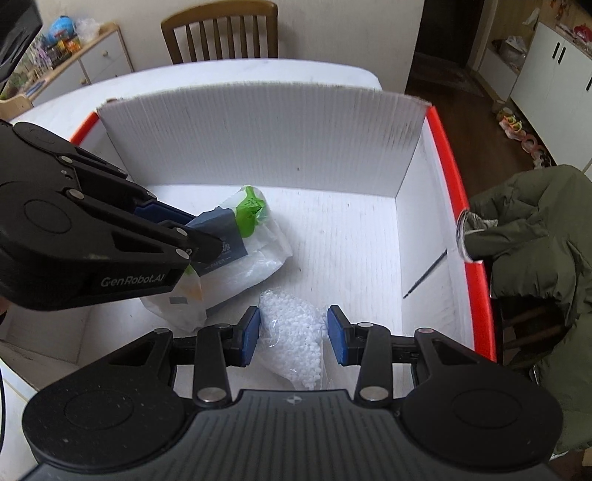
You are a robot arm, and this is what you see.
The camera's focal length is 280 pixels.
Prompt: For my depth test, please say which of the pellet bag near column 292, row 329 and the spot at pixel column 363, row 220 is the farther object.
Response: My answer is the spot at pixel column 363, row 220.

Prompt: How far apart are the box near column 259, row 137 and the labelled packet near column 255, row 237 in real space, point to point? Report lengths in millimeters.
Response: Looks like 85 mm.

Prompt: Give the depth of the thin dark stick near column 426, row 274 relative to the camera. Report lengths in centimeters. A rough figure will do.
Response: Roughly 16 cm.

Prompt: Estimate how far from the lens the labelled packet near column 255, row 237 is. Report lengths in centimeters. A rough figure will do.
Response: Its depth is about 18 cm.

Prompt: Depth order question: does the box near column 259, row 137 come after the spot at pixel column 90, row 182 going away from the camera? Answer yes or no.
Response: yes

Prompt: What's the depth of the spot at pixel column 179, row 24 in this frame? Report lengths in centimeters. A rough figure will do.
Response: Maybe 72 cm.

